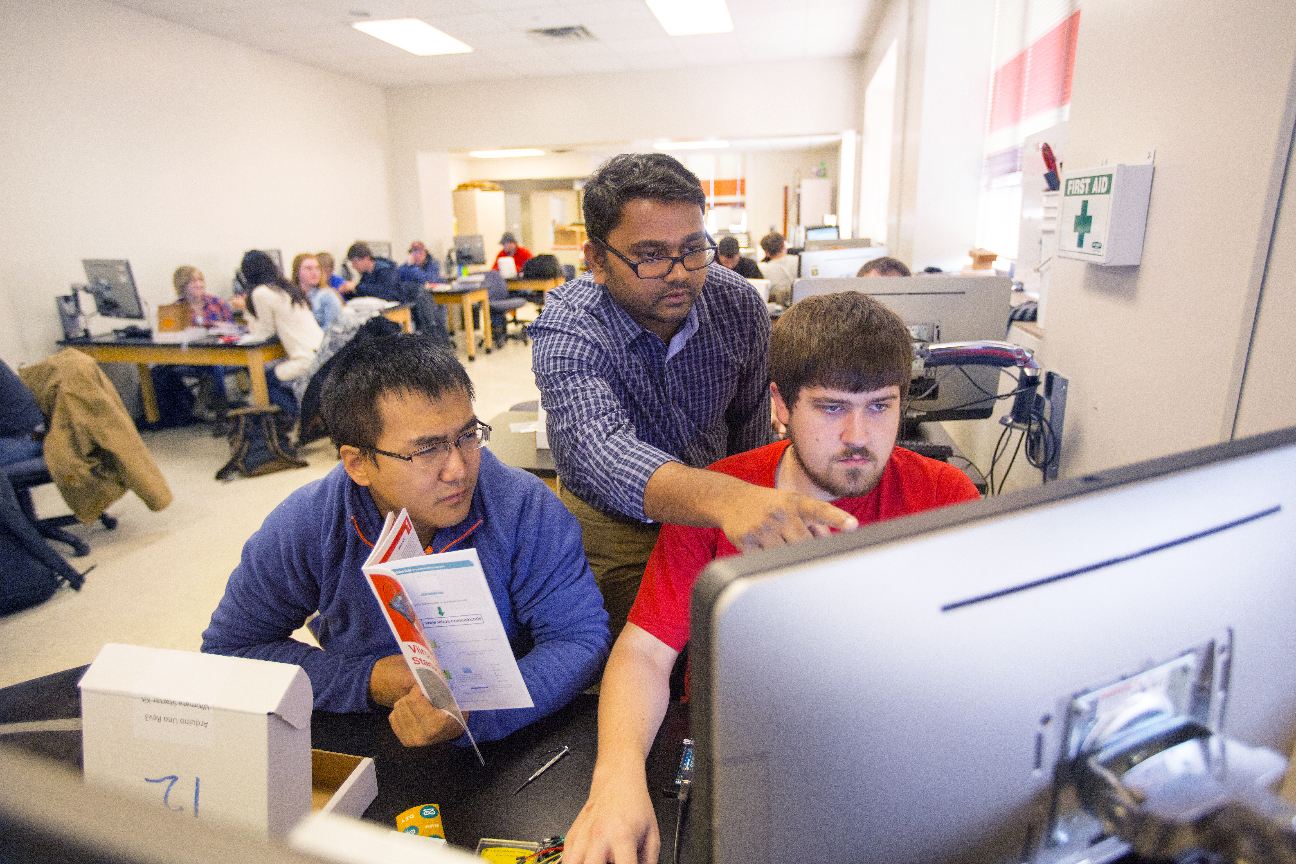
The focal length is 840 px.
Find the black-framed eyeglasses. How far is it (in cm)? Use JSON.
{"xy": [441, 448], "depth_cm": 87.9}
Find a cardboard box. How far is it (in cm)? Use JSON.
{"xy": [200, 735], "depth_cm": 56.2}
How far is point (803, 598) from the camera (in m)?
0.35
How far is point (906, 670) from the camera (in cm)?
37.0
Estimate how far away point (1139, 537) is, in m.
0.39
